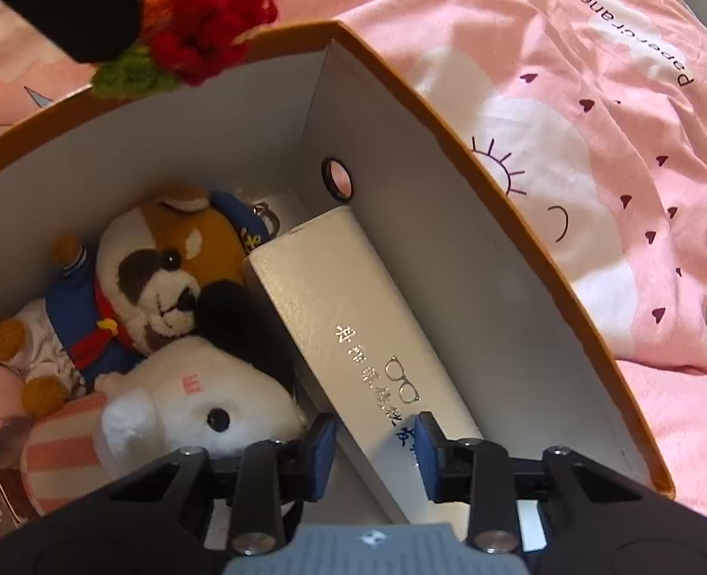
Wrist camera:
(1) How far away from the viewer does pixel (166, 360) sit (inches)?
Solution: Approx. 5.1 inches.
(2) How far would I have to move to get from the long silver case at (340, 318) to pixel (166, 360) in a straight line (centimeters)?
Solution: Approx. 7.2 centimeters.
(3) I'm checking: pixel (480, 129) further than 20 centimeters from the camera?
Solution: Yes.
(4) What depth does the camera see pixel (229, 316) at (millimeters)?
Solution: Approx. 141 millimeters.
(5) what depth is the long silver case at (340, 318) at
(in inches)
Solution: Approx. 6.7 inches.
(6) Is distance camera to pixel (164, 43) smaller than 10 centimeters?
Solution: Yes.
